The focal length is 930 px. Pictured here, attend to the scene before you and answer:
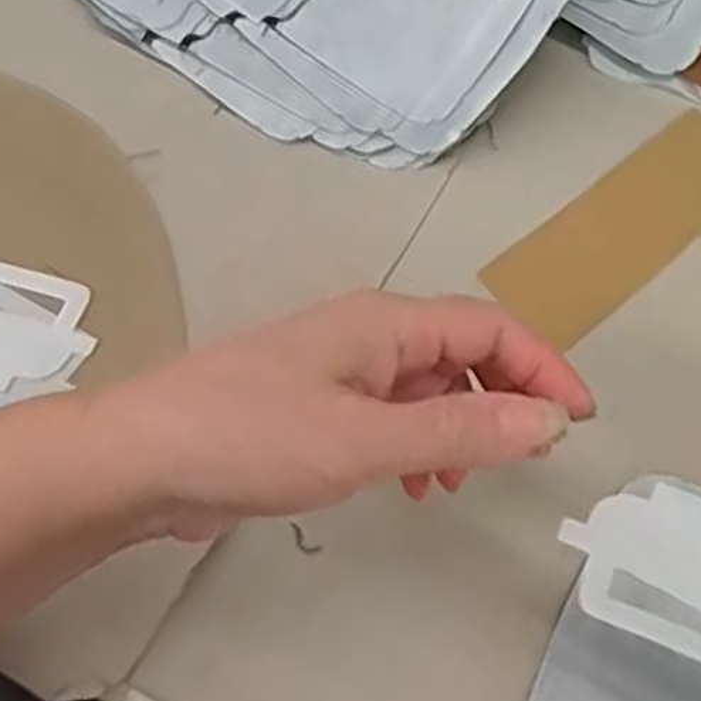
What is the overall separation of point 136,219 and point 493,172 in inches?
6.42

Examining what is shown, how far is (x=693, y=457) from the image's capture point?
0.385 meters

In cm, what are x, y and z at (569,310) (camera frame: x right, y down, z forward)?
(9.8, -1.8, 40.5)

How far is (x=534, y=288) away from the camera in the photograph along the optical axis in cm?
41.0

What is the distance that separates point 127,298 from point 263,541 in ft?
0.382

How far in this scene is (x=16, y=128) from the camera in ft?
1.461

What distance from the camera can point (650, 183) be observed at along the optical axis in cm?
42.3

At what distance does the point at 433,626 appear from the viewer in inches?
14.51

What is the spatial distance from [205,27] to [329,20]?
0.200ft

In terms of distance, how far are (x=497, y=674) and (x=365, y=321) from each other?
0.519ft

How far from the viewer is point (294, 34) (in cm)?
42.9

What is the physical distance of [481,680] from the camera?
0.361 meters

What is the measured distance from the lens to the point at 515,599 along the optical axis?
368 millimetres

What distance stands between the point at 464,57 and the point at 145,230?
163 millimetres

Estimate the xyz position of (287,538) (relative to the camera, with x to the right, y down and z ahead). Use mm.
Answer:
(-22, 69, 376)

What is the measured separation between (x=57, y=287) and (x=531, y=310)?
0.662 feet

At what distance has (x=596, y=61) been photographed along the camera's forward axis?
0.445 m

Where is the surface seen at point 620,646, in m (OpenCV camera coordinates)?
(0.102, 0.108, 0.357)
